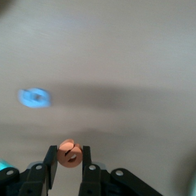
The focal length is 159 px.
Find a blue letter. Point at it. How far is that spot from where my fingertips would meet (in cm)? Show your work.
Where the fingertips would meet: at (70, 156), depth ≈ 16.4 cm
Blue letter: at (34, 98), depth ≈ 20.9 cm
Forward = object depth - fingertip depth = 20.9 - 16.4 = 4.5 cm
Right of the fingertips ≈ -5.1 cm
Down from the fingertips ≈ -6.0 cm
Distance = √(forward² + right² + down²) = √(4.5² + (-5.1)² + (-6.0)²) = 9.1 cm
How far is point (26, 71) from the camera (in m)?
0.206
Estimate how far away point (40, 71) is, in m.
0.207
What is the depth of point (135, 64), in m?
0.214
